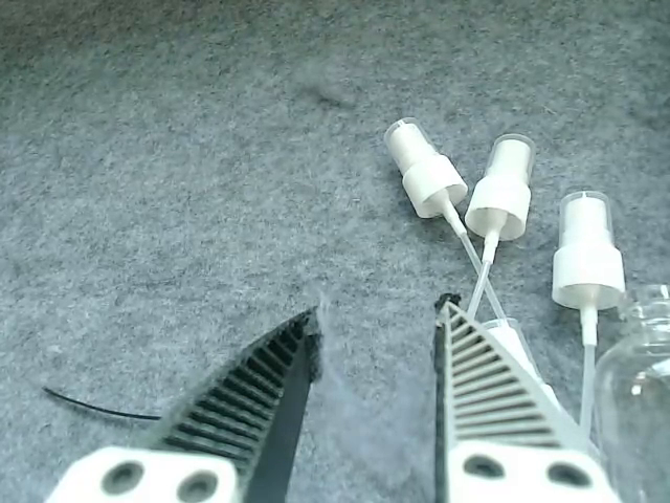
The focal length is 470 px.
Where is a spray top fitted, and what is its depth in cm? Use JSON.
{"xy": [431, 180], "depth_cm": 19.0}
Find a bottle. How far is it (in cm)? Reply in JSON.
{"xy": [633, 371], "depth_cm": 16.2}
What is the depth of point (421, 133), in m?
0.21
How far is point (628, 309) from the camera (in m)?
0.17
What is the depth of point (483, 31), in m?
0.25
